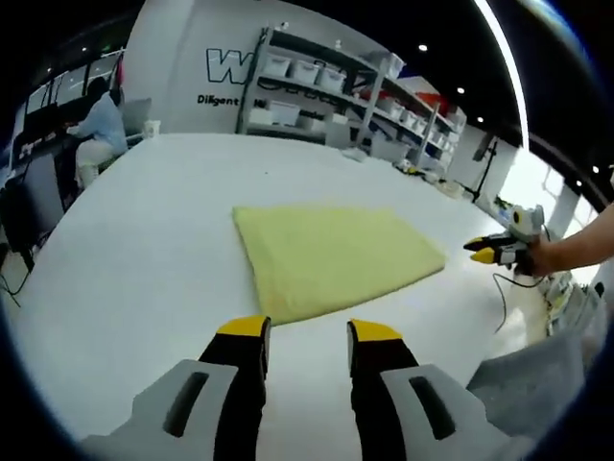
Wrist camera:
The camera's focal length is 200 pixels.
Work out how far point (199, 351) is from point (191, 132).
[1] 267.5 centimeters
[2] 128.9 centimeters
[1]
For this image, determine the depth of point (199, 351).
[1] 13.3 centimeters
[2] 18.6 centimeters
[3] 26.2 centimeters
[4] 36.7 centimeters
[1]
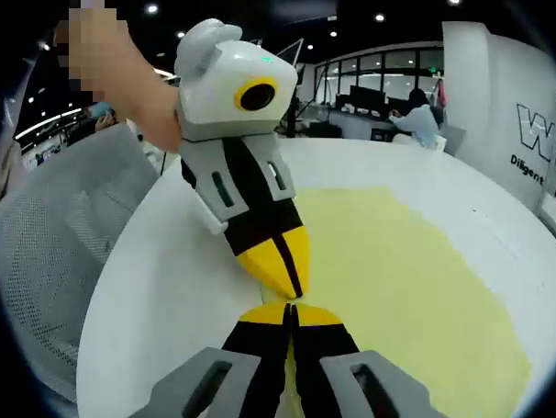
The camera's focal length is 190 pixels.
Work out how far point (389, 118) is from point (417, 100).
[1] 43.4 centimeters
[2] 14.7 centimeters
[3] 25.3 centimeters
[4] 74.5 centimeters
[1]
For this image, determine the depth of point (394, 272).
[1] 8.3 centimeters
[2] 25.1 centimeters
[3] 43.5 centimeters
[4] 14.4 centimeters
[4]
